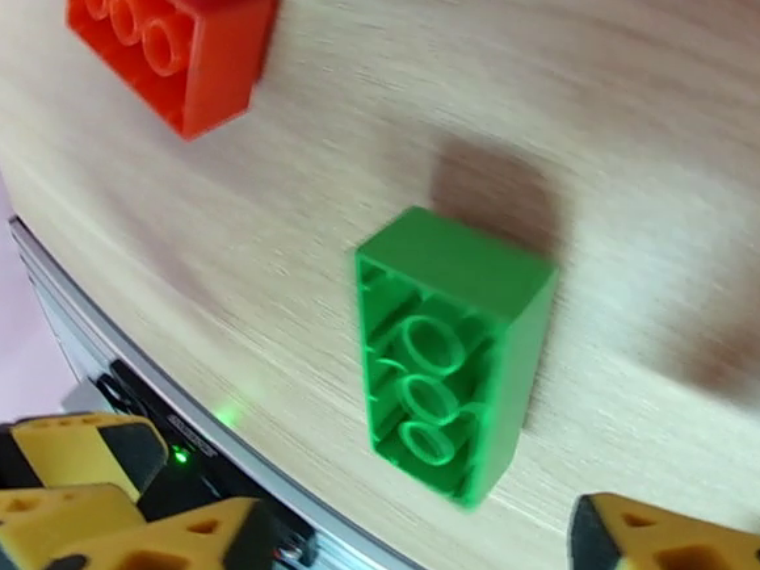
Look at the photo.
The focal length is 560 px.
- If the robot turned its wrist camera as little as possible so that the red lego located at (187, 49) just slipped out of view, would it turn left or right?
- Right.
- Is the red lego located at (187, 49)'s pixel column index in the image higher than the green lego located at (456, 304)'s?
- No.
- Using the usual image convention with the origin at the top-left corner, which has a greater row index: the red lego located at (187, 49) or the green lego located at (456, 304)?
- The green lego.
